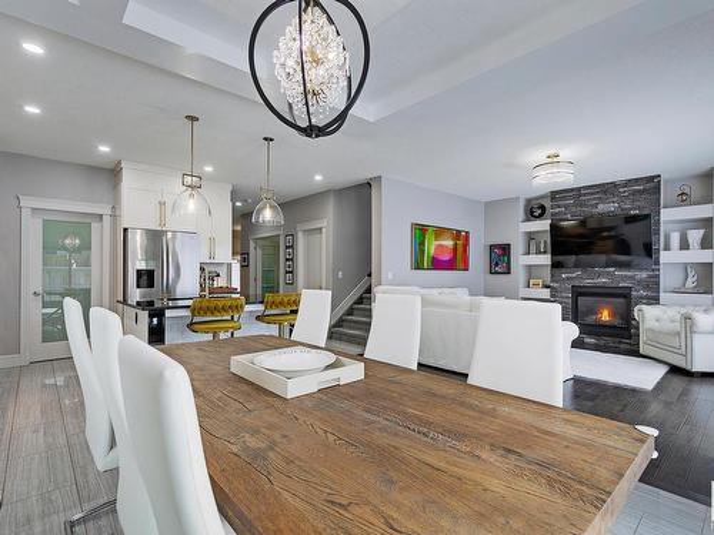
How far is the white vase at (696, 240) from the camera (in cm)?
550.0
